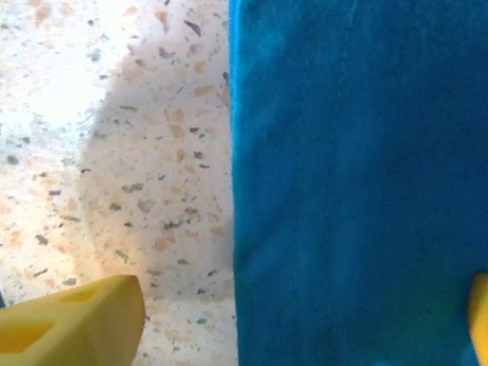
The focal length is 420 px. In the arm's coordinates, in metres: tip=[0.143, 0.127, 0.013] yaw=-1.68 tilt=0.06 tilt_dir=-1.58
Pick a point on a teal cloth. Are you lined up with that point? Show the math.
Teal cloth: at (435, 35)
Going straight down, the gripper lands at: (304, 295)
Error right in the image ≈ 0.024 m
Error up in the image ≈ 0.057 m
Image right, in the arm's axes = (cos(yaw), sin(yaw)) = (cos(-1.68), sin(-1.68)) = (-0.109, -0.994)
Image up, in the arm's axes = (-sin(yaw), cos(yaw)) = (0.994, -0.109)
Move = error right · image right + error up · image up = 0.024 · (-0.109, -0.994) + 0.057 · (0.994, -0.109) = (0.054, -0.030) m
Goal = tip + move = (0.143, 0.127) + (0.054, -0.030) = (0.197, 0.097) m
Length of the move = √(0.054² + (-0.030)²) = 0.062 m
Lined up (within 0.02 m)? 0.062 ≥ 0.02, so no
